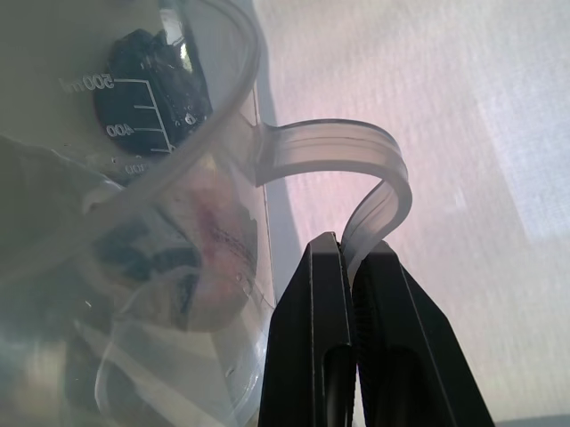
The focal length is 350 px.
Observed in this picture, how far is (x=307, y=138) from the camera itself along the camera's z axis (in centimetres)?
7.5

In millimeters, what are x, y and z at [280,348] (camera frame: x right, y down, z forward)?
(0, 24, 61)

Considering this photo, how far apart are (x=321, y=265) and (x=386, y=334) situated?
0.064ft

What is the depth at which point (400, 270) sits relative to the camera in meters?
0.073

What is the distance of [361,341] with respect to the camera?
0.068 metres

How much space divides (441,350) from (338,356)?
0.018 meters

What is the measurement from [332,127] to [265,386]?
0.052 meters

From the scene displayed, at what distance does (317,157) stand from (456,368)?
0.047 metres

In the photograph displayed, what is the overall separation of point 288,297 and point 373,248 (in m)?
0.022

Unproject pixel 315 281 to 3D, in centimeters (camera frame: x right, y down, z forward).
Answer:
(0.7, 1.4, 7.1)

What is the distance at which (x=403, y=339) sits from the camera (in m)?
0.061

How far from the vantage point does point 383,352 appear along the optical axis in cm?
6.2

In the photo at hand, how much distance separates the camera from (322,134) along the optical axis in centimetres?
7.5

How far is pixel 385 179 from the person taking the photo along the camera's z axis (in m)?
0.078

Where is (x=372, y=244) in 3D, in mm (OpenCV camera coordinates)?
(20, 7, 78)

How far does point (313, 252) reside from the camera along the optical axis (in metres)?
0.077

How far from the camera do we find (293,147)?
0.248ft
